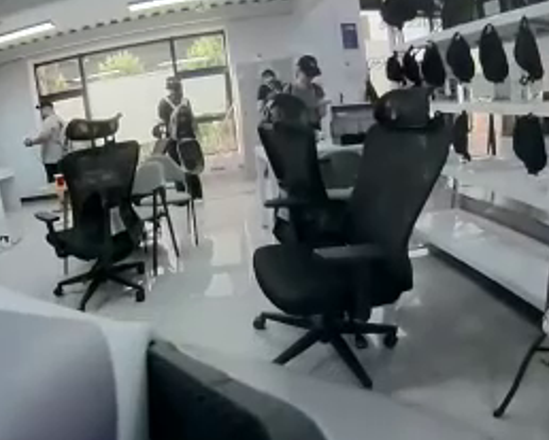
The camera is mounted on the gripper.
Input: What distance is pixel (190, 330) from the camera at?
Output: Around 1.60 m.
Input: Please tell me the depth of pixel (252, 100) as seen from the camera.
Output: Around 4.46 m.
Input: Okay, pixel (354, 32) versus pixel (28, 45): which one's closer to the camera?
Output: Pixel (28, 45).
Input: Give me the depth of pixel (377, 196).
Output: Around 1.36 m.
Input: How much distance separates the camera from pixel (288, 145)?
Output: Around 1.54 m.
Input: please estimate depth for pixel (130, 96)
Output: Around 4.08 m.
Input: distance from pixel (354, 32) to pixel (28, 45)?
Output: Around 5.06 m.
